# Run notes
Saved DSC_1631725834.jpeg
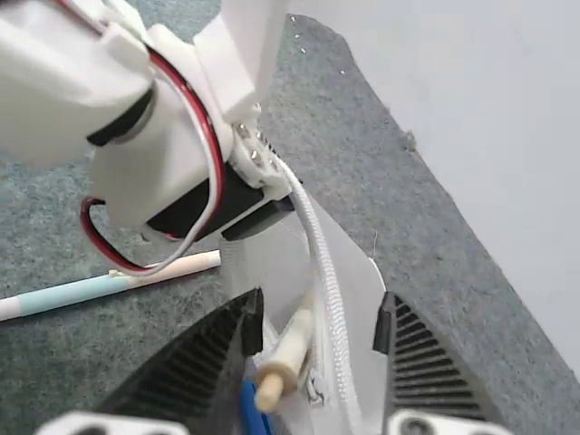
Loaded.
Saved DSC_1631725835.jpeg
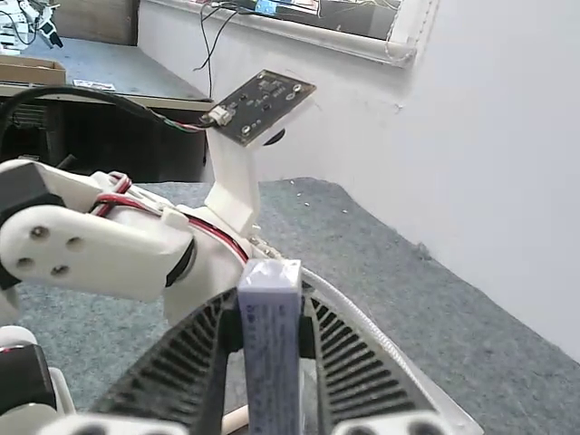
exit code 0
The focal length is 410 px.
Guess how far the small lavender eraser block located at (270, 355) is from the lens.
12.1 centimeters
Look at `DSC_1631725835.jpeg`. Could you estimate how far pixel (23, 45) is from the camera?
140.7 centimeters
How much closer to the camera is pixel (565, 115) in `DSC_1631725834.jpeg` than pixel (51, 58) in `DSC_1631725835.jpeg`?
93.7 centimeters
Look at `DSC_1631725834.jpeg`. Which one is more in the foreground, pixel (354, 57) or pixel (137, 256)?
Pixel (137, 256)
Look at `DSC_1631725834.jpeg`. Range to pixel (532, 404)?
37.4 centimeters
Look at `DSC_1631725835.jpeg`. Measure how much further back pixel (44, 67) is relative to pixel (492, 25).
57.9 centimeters
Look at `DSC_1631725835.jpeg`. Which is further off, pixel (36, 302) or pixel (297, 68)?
Pixel (297, 68)
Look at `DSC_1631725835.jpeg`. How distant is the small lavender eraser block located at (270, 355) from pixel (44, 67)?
124.6 centimeters
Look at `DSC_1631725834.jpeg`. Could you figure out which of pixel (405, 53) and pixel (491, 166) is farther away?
Pixel (405, 53)
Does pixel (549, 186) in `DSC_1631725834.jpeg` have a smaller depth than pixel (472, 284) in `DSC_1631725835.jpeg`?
Yes
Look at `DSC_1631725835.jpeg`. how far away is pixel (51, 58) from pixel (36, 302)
129.6 centimeters
